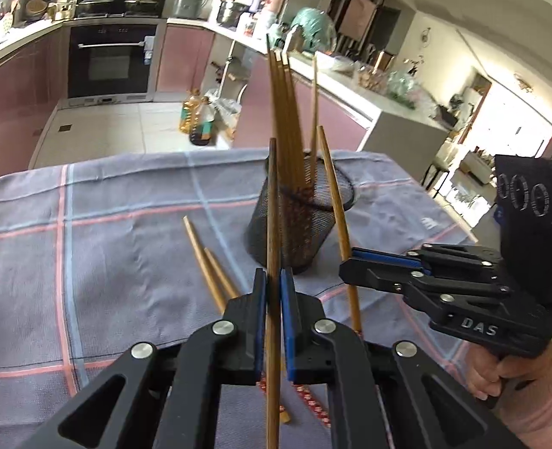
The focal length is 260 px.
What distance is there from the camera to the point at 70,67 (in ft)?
4.347

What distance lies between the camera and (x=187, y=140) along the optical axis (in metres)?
1.734

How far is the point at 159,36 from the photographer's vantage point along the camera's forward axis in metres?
1.573

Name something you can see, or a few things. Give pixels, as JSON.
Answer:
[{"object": "plain chopstick", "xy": [271, 210]}]

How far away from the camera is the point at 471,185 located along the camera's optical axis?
3591 mm

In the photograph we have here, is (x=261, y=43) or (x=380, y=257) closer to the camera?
(x=380, y=257)

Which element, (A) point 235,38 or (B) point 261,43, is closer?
(B) point 261,43

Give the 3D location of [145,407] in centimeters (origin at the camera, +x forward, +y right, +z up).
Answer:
(5.0, -3.4, -4.9)

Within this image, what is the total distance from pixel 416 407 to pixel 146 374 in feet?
0.233

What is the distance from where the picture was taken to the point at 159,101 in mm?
2044

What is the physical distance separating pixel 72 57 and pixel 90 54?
165 millimetres

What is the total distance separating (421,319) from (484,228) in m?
3.835

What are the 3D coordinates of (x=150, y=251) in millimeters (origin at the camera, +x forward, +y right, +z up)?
(230, -119, -27)

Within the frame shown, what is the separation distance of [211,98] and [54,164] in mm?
1157

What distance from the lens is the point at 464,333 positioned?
0.096m

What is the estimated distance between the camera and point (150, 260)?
0.224 m

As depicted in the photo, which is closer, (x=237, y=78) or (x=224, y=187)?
(x=224, y=187)

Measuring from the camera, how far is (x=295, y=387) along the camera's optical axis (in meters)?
0.185
